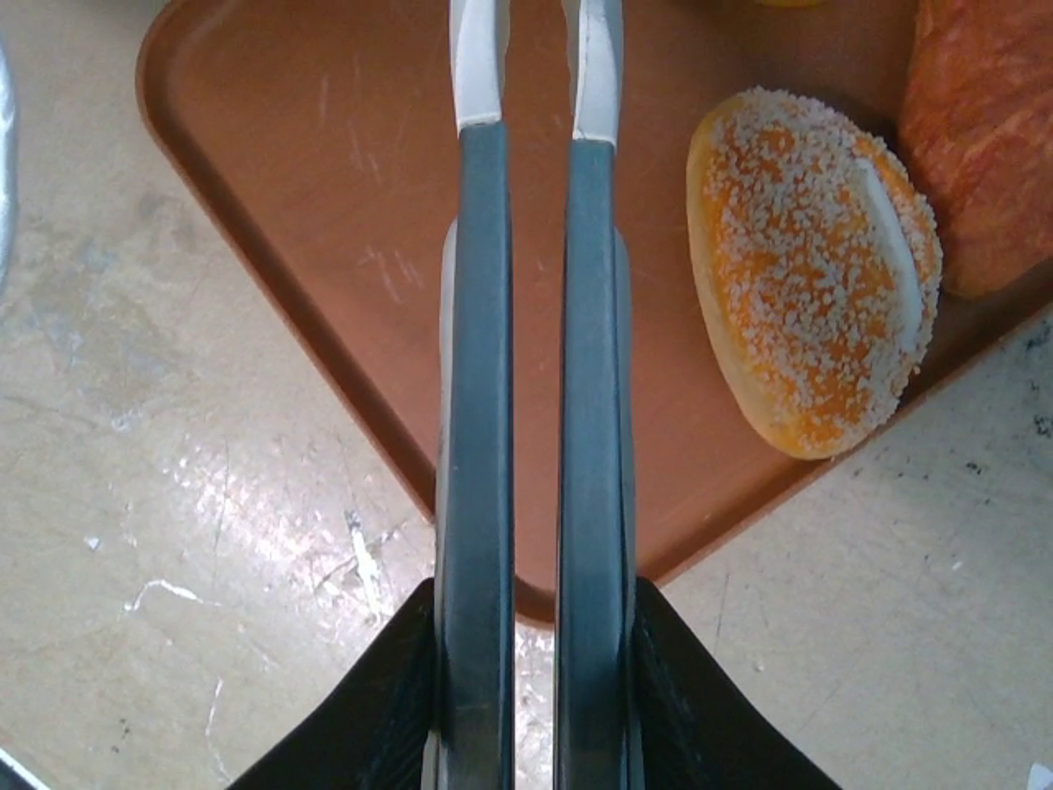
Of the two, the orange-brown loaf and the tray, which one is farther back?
The tray
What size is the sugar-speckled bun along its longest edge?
About 108 mm
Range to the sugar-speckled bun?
About 168 mm
